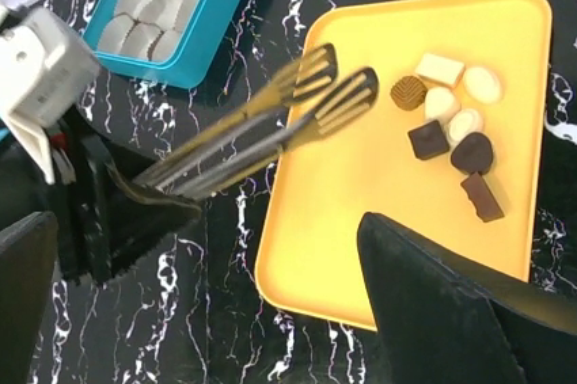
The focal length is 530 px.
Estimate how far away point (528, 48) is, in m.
0.437
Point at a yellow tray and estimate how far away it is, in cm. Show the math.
Location: (356, 173)
Endpoints: (309, 146), (537, 167)
Size in the image = √((537 − 309)² + (167 − 146)²) = 229 px
Actual size ≈ 19.4 cm
Distance from the camera = focal length × actual size ÷ size in the image = 530 × 19.4 ÷ 229 = 44.9 cm
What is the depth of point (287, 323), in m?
0.476
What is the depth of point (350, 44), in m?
0.537
